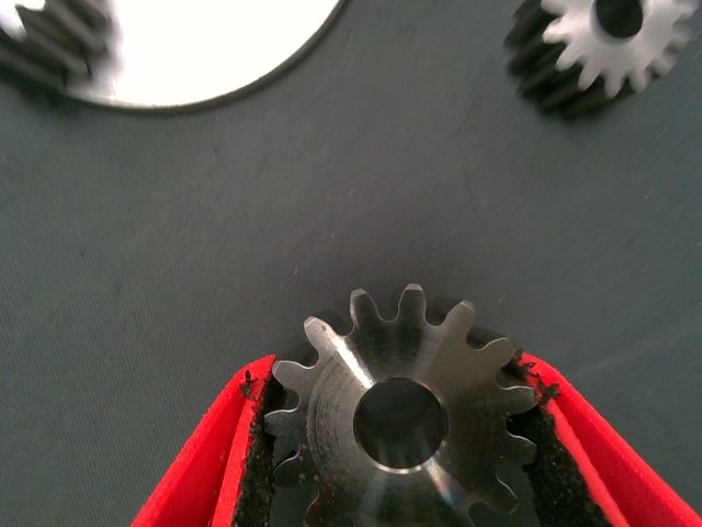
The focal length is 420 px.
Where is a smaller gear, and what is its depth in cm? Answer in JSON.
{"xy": [588, 52], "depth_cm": 11.4}
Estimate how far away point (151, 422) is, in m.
0.147
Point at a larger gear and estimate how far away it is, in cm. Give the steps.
Location: (386, 469)
Edges: (296, 406), (532, 406)
Size in pixels = 532 - 296 = 236 px
True size ≈ 4.2 cm
Distance from the camera = focal length · true size / size in pixels = 420 · 4.2 / 236 = 7.5 cm
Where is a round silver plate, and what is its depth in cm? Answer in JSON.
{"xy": [181, 52], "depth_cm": 12.6}
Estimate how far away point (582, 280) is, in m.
0.147
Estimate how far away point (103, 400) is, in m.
0.146
